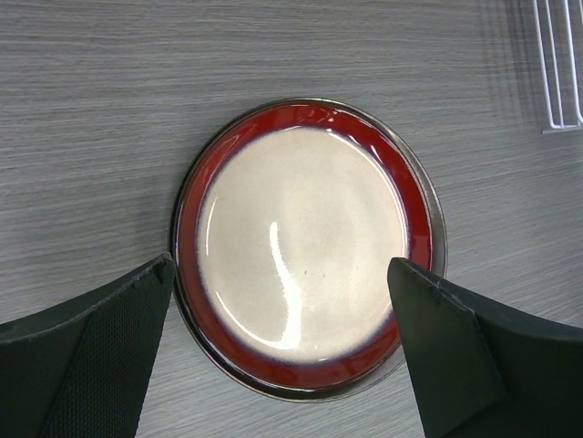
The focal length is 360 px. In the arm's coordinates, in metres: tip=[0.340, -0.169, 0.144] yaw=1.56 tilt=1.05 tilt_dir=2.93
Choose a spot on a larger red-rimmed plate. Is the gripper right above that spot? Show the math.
Larger red-rimmed plate: at (274, 152)
Where the gripper would land: (238, 267)
Error right in the image ~ 0.023 m
Error up in the image ~ 0.080 m
Image right, in the arm's axes = (cos(yaw), sin(yaw)) = (cos(1.56), sin(1.56)) = (0.011, 1.000)
Image up, in the arm's axes = (-sin(yaw), cos(yaw)) = (-1.000, 0.011)
Move = error right * image right + error up * image up = 0.023 * (0.011, 1.000) + 0.080 * (-1.000, 0.011) = (-0.080, 0.024) m
New position = tip + move = (0.340, -0.169) + (-0.080, 0.024) = (0.260, -0.145) m
Distance to move = sqrt((-0.080)**2 + 0.024**2) = 0.084 m
Lined up (within 0.02 m)? 0.084 >= 0.02, so no
